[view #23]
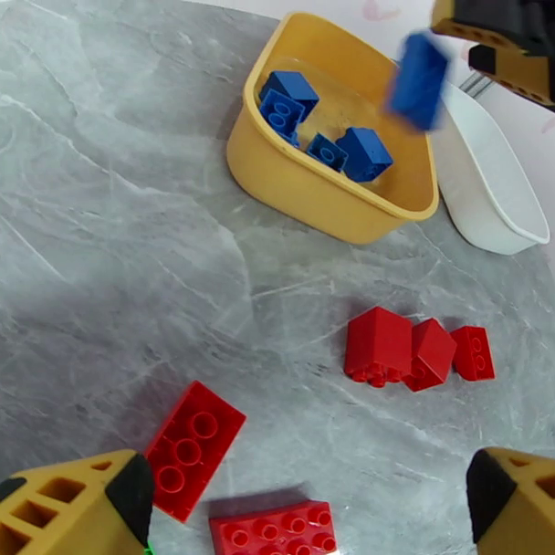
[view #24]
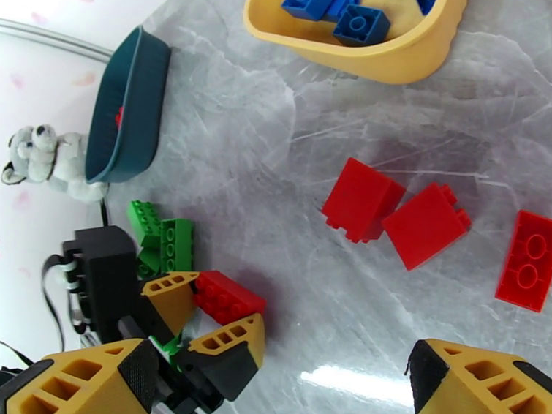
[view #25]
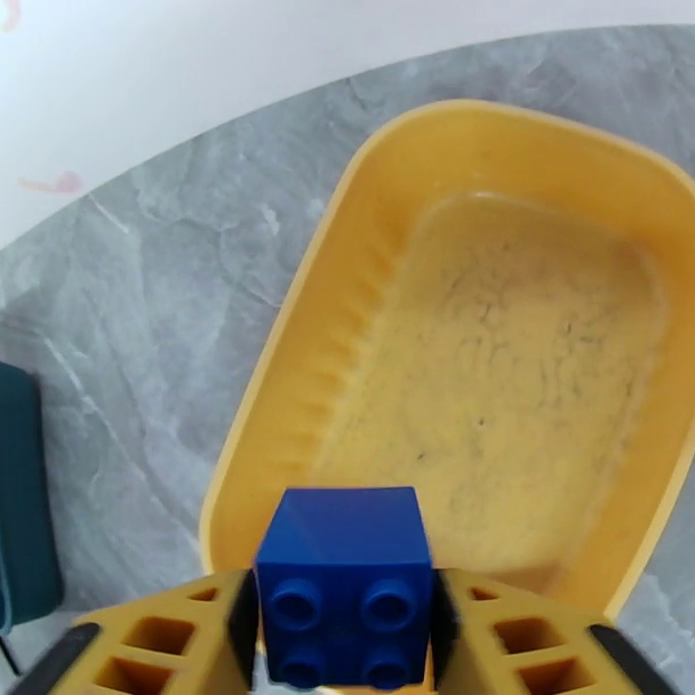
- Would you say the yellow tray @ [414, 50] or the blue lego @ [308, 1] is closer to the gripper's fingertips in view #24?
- The yellow tray
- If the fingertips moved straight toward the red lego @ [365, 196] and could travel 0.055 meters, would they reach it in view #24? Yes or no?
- No
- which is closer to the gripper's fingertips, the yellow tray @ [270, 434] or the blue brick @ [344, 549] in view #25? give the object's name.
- The blue brick
